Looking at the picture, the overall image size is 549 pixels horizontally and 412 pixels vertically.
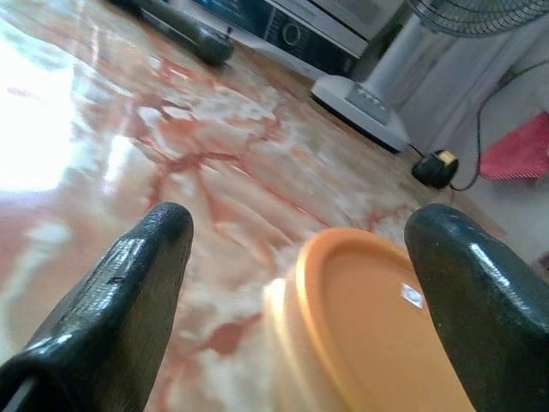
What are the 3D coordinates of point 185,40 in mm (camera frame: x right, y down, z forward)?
(-131, -234, 493)

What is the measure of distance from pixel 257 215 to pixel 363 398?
17.0 cm

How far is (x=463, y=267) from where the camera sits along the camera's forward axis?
7.5cm

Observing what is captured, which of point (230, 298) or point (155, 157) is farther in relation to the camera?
point (155, 157)

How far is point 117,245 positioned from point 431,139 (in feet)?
3.068

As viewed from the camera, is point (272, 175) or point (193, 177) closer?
point (193, 177)

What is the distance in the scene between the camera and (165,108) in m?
0.319

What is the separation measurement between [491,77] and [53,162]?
2.967 ft

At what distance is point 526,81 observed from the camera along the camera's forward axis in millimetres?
803

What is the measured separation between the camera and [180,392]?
5.31 inches

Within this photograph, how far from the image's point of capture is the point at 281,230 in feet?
0.868

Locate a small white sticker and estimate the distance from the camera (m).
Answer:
(413, 297), 0.180 m

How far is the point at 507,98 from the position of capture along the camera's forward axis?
82.9 centimetres

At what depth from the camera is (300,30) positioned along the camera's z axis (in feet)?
3.012

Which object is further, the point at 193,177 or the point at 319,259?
the point at 193,177

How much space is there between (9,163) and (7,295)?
80 millimetres

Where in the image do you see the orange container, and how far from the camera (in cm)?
(377, 326), 14.9 cm

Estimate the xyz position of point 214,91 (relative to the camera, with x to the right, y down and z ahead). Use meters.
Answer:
(-0.077, -0.138, 0.424)

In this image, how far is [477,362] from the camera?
7.2 cm
